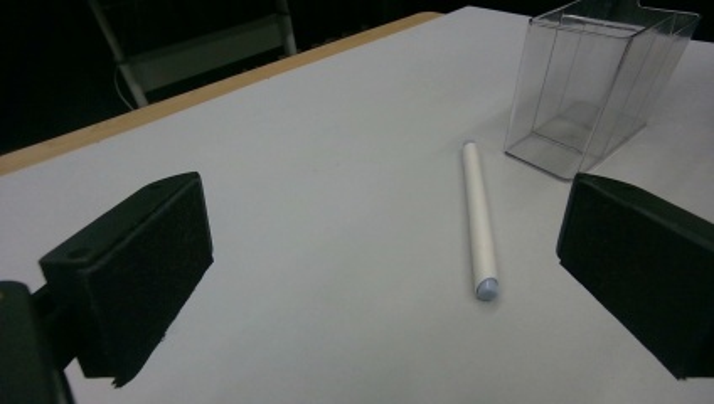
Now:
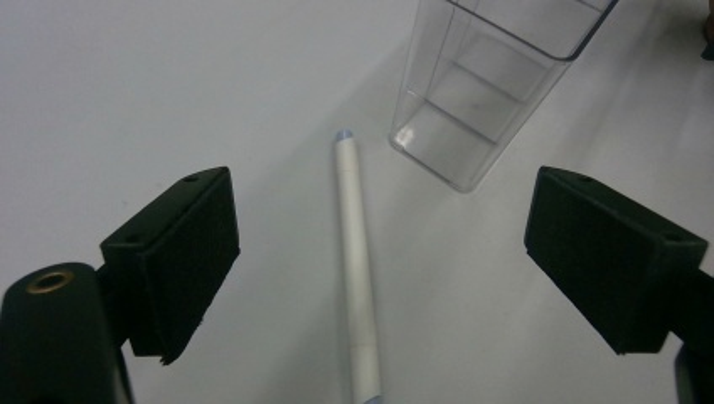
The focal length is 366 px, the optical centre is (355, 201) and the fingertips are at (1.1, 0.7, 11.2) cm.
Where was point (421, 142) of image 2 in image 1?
[531, 153]
